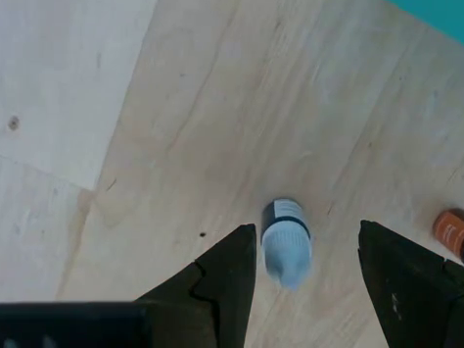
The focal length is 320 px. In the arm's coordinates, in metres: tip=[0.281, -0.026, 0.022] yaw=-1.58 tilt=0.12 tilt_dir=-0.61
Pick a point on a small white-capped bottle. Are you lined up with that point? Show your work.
Small white-capped bottle: at (287, 246)
Spot straight below the gripper: (305, 229)
Error right in the image ~ -0.008 m
Error up in the image ~ -0.001 m
Image right, in the arm's axes = (cos(yaw), sin(yaw)) = (cos(-1.58), sin(-1.58)) = (-0.009, -1.000)
Image up, in the arm's axes = (-sin(yaw), cos(yaw)) = (1.000, -0.009)
Move = error right * image right + error up * image up = -0.008 * (-0.009, -1.000) + (-0.001) * (1.000, -0.009) = (-0.001, 0.008) m
New position = tip + move = (0.281, -0.026) + (-0.001, 0.008) = (0.280, -0.018) m
Distance to move = sqrt((-0.001)**2 + 0.008**2) = 0.008 m
Lined up (within 0.02 m)? 0.008 < 0.02, so yes
